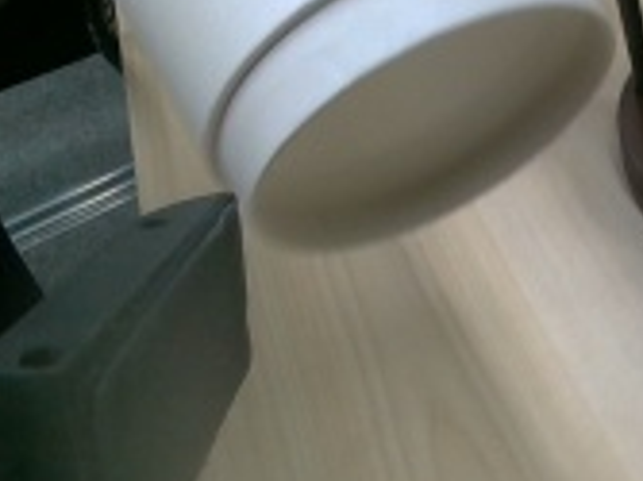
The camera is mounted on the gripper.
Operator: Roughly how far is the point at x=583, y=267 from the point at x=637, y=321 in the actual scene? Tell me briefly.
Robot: Approximately 2.5 centimetres.
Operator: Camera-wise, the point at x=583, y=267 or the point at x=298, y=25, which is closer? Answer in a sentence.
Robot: Pretty sure it's the point at x=298, y=25.
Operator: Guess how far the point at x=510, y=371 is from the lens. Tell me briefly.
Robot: Maybe 22.4 centimetres.
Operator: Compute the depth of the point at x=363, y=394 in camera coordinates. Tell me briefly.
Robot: 23.8 centimetres from the camera.
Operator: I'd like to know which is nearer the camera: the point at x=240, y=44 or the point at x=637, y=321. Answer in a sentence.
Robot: The closer one is the point at x=240, y=44.
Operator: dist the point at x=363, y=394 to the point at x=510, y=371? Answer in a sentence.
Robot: My estimate is 4.2 centimetres.
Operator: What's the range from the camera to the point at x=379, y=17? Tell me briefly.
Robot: About 9.8 centimetres.
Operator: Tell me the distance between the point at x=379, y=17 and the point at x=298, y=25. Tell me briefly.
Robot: Somewhere around 1.0 centimetres.
